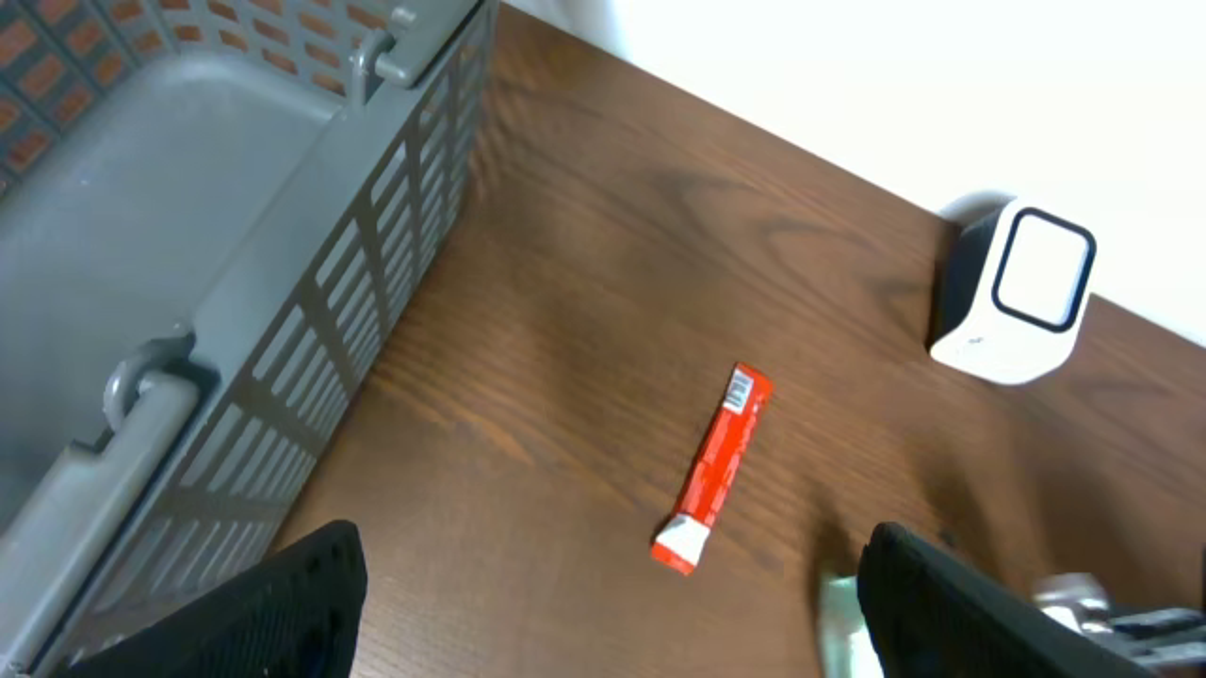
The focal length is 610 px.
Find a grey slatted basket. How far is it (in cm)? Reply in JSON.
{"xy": [236, 132], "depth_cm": 42.2}
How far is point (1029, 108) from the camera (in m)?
0.44
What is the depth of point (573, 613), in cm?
38.6
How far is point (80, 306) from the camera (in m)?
0.37
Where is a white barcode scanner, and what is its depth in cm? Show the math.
Position in the image: (1020, 266)
Opposite edges: (985, 379), (1042, 209)
Apparent span = sqrt((1042 - 985)^2 + (379 - 209)^2) = 179 px
Actual span: about 13.7 cm
Depth = focal length * actual span / apparent span = 610 * 13.7 / 179 = 46.7 cm
